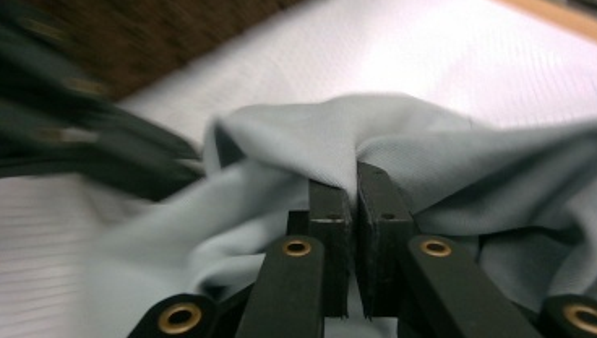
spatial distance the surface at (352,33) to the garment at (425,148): 19.5 cm.
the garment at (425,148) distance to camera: 11.9 cm.
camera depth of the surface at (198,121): 21.7 cm.
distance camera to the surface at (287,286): 6.1 cm.
